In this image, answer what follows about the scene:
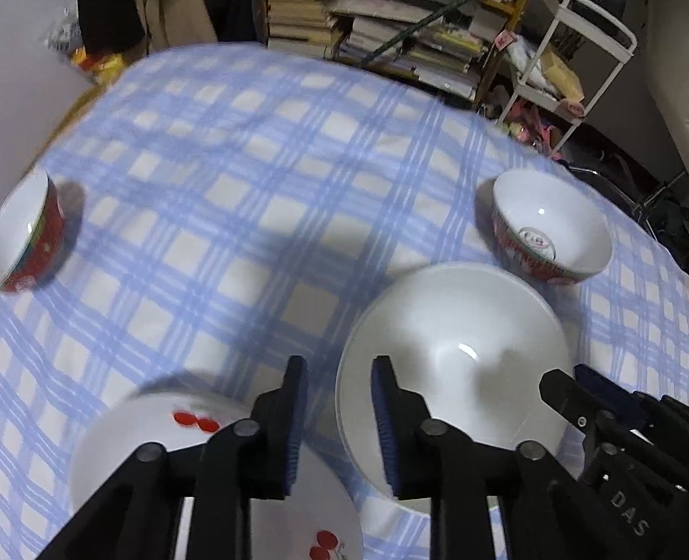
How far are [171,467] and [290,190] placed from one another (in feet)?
0.703

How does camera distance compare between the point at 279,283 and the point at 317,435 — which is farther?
the point at 279,283

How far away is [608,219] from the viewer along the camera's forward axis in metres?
0.287

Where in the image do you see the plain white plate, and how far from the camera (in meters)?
[455, 377], 0.199 meters

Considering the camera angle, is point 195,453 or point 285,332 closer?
point 195,453

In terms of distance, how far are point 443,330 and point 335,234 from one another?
0.326ft

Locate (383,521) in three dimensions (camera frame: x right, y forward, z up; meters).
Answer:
(0.026, 0.170, -0.158)

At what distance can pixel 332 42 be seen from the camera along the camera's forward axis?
0.758m

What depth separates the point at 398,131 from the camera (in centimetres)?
27.7

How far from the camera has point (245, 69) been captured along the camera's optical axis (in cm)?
30.0

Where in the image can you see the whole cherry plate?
(287,546)

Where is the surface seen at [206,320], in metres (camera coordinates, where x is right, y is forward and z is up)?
(-0.092, 0.203, -0.027)

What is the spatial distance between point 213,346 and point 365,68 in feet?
3.143

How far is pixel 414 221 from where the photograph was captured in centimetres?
24.1

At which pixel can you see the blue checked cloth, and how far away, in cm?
(250, 235), 22.5 cm

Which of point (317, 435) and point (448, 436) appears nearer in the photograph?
point (448, 436)

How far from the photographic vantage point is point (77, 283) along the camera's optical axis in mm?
192

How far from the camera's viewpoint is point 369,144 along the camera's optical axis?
26.9cm

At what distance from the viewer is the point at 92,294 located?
0.191 m

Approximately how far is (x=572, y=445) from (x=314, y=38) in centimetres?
104.3
